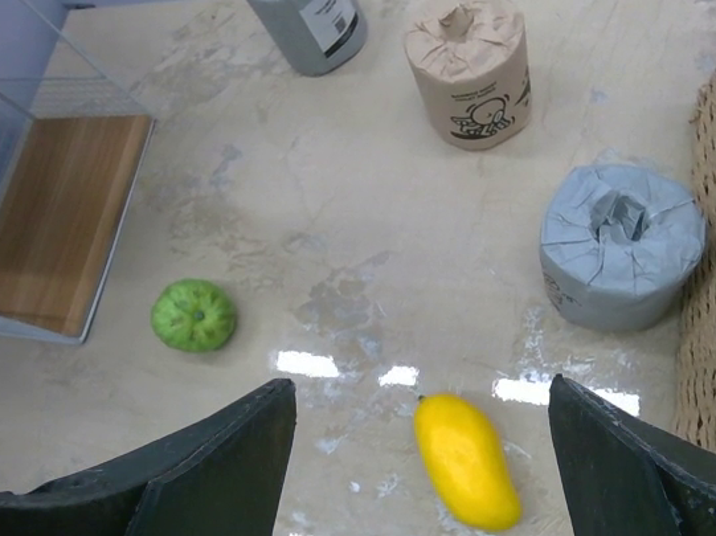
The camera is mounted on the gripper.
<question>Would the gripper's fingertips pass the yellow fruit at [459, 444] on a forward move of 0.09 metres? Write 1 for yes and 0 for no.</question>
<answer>0</answer>
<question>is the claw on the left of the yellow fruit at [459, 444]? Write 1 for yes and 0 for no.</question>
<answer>1</answer>
